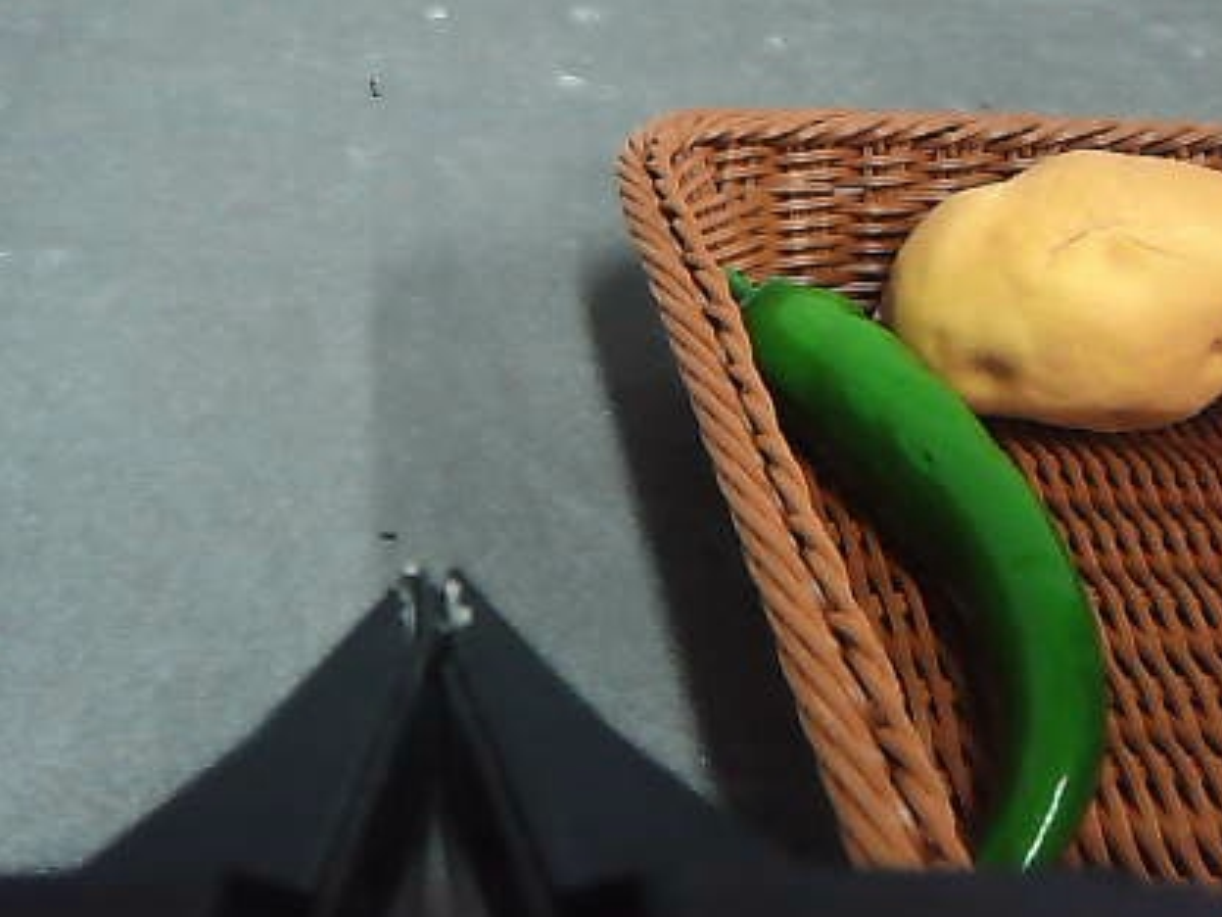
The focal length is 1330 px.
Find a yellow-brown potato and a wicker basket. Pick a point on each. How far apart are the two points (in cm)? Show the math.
Yellow-brown potato: pixel (1100, 292), depth ≈ 29.0 cm
Wicker basket: pixel (1211, 521), depth ≈ 30.0 cm
Difference across the image ≈ 5.9 cm
Depth difference = 30.0 - 29.0 = 1.0 cm
Straight-line distance = √(difference across the image² + depth difference²) = √(5.9² + 1.0²) = 6.0 cm
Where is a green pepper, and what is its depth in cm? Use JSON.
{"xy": [876, 418], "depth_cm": 28.5}
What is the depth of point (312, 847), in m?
0.08
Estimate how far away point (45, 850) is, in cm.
23.3
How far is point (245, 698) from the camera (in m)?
0.26
